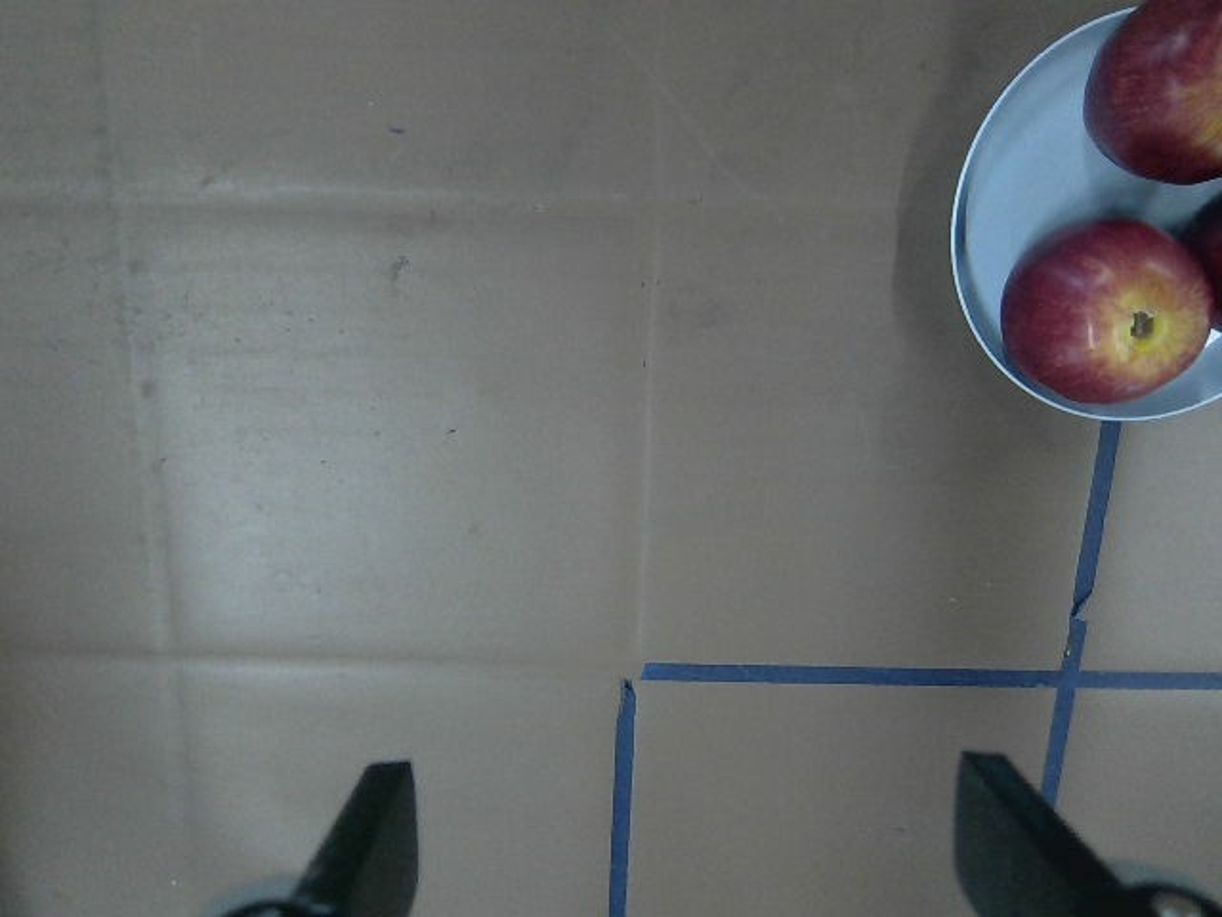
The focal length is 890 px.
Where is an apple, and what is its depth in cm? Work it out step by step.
Pixel: (1110, 297)
Opposite edges: (1107, 218), (1107, 402)
Span in pixels = 402 - 218 = 184 px
True span: about 7.7 cm
Depth = focal length * true span / span in pixels = 890 * 7.7 / 184 = 37.2 cm
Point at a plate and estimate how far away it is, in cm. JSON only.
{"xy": [1037, 176], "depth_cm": 40.6}
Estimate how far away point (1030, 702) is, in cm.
47.8
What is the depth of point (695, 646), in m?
0.467
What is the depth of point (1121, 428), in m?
0.441
